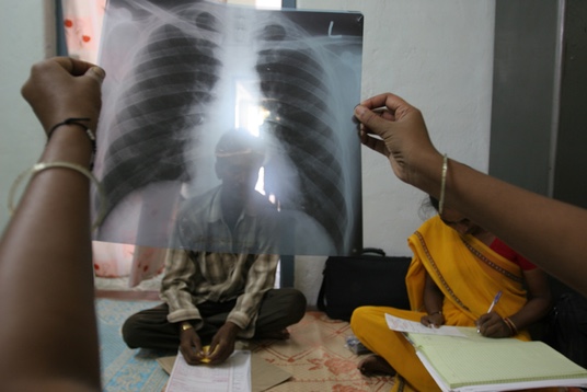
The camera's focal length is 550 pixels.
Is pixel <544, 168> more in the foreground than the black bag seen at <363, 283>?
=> yep
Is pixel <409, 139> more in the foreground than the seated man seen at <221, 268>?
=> yep
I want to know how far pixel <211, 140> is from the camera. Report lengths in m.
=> 1.317 m
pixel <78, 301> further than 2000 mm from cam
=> nope
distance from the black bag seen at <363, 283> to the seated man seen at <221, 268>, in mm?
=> 614 mm
